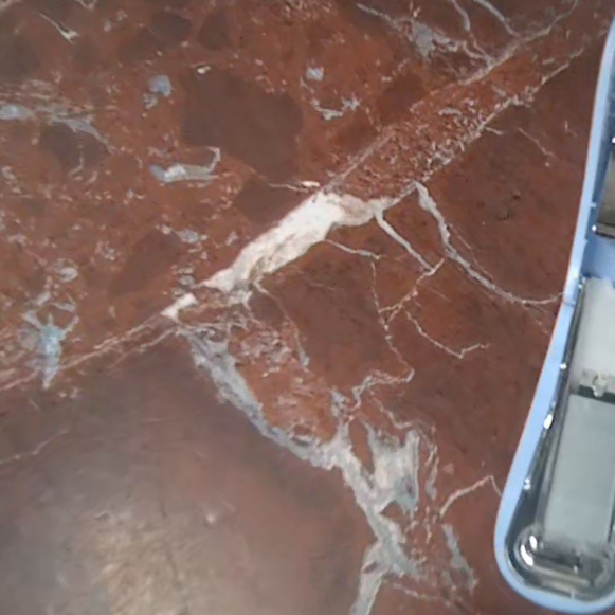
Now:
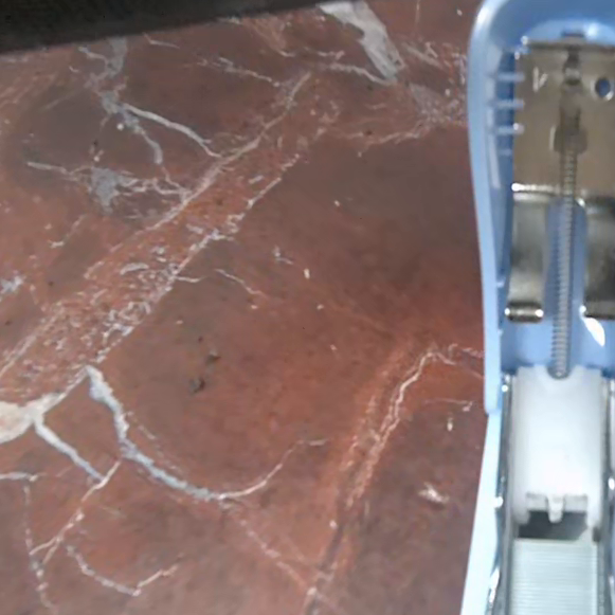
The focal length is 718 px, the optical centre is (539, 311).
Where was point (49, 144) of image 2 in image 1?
out of view
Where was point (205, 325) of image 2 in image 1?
[510, 170]
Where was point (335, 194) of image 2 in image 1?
hidden
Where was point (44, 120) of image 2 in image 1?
out of view
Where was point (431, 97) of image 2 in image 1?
out of view
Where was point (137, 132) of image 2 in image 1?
out of view
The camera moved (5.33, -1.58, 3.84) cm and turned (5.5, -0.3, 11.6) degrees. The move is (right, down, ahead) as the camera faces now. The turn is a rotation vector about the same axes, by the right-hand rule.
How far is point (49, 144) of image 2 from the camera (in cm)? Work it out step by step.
In image 1: out of view, so can't triangulate
Depth by eye ≈ 16.0 cm
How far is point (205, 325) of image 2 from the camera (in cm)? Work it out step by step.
In image 1: (510, 170)
Lens distortion: small, but non-square pixels can throw off triangulation
Depth by eye ≈ 13.8 cm
